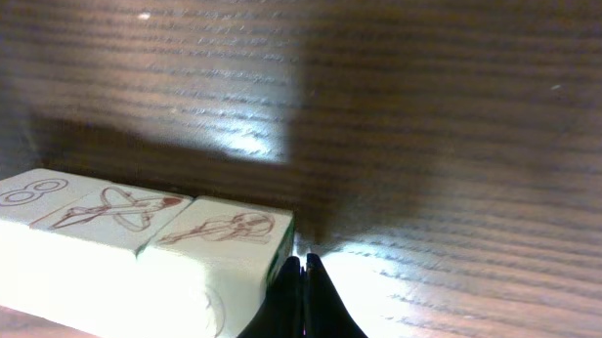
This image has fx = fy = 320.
<question>Estimate the camera's range to the point at (134, 201). I need it in centimeters. Format: JSON</question>
<answer>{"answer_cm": 9.3}</answer>
<question>distance from the point at (421, 190) to the point at (134, 201), in centimeters? Format: JSON</question>
<answer>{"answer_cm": 8.3}</answer>
<question>In this picture, how far from the camera is the point at (421, 190), in centimeters? Format: JSON</question>
<answer>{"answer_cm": 8.9}</answer>
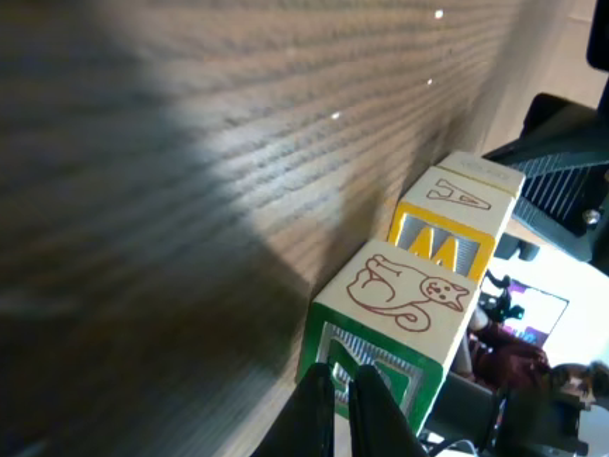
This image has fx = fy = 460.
<question>Estimate the camera's range to the point at (363, 295). I need it in centimeters. Format: JSON</question>
<answer>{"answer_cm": 9.5}</answer>
<question>distance from the point at (222, 304) to the point at (476, 152), in centimeters? Format: JSON</question>
<answer>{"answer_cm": 22.2}</answer>
<question>In this picture, how far from the camera is the point at (239, 312), in centimeters? Format: JSON</question>
<answer>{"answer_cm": 6.8}</answer>
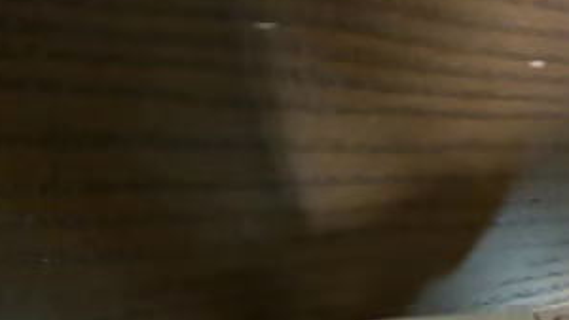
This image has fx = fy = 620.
<question>Estimate the camera's range to the point at (188, 108). I need it in centimeters. Format: JSON</question>
<answer>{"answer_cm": 7.6}</answer>
<question>distance from the point at (516, 80) to the point at (188, 108), in centimeters? Format: JSON</question>
<answer>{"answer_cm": 5.6}</answer>
<question>In this picture, how far from the camera is the point at (516, 80), in centimeters? Format: JSON</question>
<answer>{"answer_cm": 10.1}</answer>
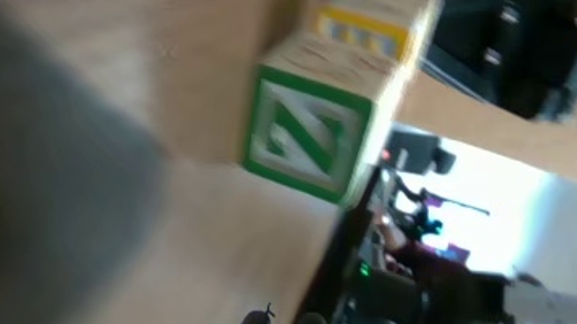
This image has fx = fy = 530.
<question>Estimate the camera's range to the point at (195, 21). I need it in centimeters. Format: JSON</question>
<answer>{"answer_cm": 8.6}</answer>
<question>distance from the point at (65, 157) to the point at (477, 37), in centimeters? Format: JSON</question>
<answer>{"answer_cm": 23.3}</answer>
<question>In this picture, how far from the camera is the point at (65, 157), in centimeters? Format: JSON</question>
<answer>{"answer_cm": 6.5}</answer>
